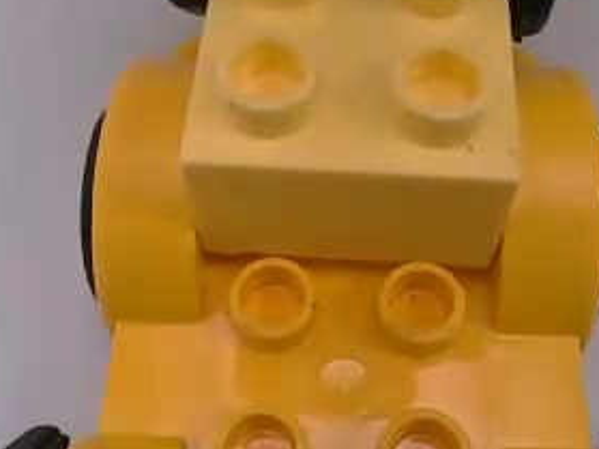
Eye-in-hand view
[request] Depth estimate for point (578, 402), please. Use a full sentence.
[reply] Point (578, 402) has a depth from the camera of 9 cm.
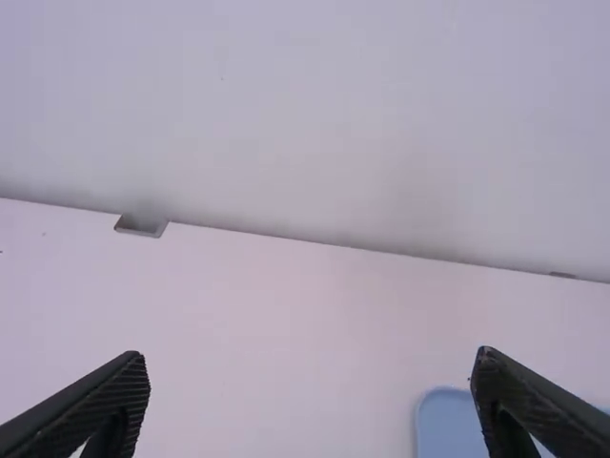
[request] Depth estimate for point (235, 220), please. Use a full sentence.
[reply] Point (235, 220) has a depth from the camera of 52 cm.
